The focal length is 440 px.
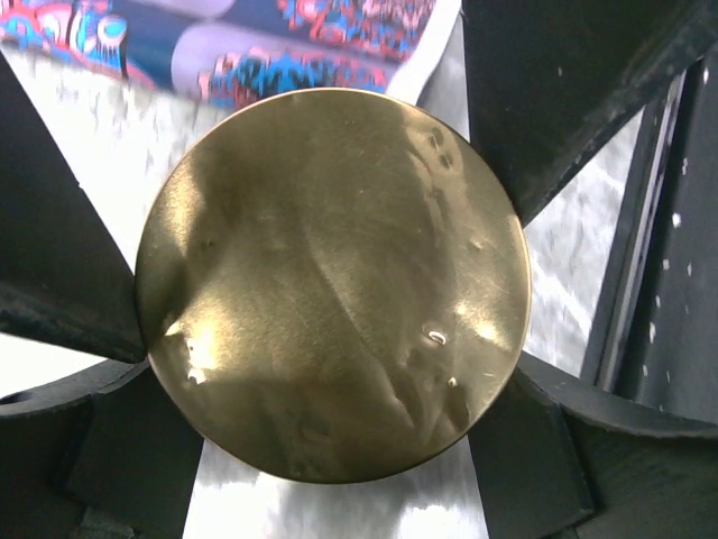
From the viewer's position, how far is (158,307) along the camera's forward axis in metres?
0.087

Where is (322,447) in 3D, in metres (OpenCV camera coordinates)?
(-0.007, 0.033, 0.083)

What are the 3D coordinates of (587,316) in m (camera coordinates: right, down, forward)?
(0.081, 0.015, 0.153)

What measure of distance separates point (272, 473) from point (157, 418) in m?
0.034

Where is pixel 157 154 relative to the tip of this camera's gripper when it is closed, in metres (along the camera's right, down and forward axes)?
(-0.070, -0.063, 0.017)

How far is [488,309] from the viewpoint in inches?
3.44

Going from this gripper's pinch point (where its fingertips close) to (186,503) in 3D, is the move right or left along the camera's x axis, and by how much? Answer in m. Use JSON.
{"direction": "left", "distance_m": 0.040}

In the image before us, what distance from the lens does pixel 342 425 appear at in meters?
0.084

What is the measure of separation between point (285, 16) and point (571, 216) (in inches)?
5.26

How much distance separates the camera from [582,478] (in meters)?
0.067

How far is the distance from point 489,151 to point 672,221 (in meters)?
0.108

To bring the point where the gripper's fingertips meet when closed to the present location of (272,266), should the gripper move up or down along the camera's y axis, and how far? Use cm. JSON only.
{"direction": "up", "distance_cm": 1.9}

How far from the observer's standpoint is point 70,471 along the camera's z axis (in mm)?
70

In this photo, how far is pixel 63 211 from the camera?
6.0cm

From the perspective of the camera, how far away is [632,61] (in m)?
0.056

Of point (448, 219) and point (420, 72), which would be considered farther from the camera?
point (420, 72)

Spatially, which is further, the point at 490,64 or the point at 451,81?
the point at 451,81

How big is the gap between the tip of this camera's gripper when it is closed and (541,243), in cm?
7.8

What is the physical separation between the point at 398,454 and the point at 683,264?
0.133 metres

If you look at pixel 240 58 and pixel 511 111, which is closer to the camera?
pixel 511 111

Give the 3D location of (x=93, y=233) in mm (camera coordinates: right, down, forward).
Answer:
(-42, -6, 69)

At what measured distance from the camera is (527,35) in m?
0.069

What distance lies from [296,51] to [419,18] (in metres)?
0.052

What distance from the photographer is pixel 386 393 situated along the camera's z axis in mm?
84

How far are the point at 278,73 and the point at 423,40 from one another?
0.198 feet
